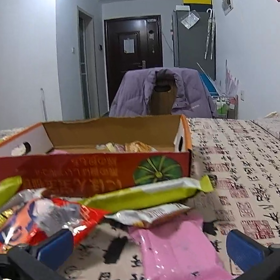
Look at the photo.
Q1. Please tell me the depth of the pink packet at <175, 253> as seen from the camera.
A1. Roughly 0.17 m

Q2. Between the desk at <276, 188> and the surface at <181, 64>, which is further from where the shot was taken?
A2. The surface at <181, 64>

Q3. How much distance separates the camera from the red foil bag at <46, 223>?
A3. Roughly 0.18 m

